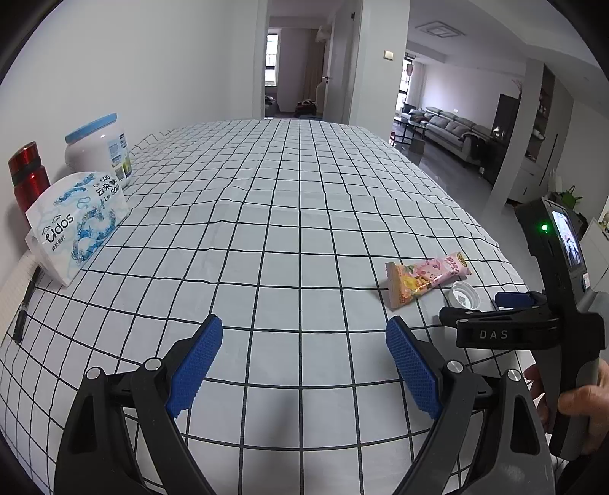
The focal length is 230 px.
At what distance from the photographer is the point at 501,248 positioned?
162.4 centimetres

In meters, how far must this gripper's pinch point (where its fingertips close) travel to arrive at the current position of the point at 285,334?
0.06

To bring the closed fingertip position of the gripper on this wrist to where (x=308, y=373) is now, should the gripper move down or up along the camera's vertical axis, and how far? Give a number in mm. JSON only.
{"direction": "down", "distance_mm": 53}

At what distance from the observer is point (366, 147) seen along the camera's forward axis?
59.5 centimetres

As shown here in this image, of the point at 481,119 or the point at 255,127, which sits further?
the point at 481,119

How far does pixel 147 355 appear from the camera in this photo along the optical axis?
0.484 feet

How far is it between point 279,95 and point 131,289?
592.4 cm

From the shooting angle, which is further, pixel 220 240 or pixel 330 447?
pixel 220 240

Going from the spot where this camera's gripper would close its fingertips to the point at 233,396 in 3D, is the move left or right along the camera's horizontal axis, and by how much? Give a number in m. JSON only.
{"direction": "left", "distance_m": 0.050}

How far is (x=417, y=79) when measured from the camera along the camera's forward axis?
4683mm

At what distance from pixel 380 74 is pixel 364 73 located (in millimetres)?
146

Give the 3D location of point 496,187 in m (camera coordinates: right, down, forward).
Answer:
(2.889, -1.018, 2.525)

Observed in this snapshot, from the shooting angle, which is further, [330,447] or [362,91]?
[362,91]

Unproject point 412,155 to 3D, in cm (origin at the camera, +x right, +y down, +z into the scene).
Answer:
(176.1, -162.2, 327.2)

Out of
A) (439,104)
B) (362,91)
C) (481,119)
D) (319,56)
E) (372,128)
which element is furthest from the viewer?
(439,104)

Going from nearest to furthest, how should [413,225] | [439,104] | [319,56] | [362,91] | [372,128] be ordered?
[413,225] → [362,91] → [372,128] → [319,56] → [439,104]

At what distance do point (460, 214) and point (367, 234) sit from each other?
8.91 inches

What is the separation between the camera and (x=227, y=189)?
1.128 ft

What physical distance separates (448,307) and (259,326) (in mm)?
176

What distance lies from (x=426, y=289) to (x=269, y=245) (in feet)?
0.57

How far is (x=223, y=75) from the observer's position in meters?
1.31

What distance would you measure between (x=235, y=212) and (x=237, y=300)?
140 millimetres

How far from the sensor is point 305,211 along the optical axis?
0.32 metres

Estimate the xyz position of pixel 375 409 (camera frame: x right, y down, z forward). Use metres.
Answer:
(0.051, 0.111, 0.137)

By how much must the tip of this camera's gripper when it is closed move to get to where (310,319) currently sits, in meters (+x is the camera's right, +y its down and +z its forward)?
(0.005, 0.020, 0.063)

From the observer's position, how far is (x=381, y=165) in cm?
49.4

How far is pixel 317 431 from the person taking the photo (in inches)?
4.90
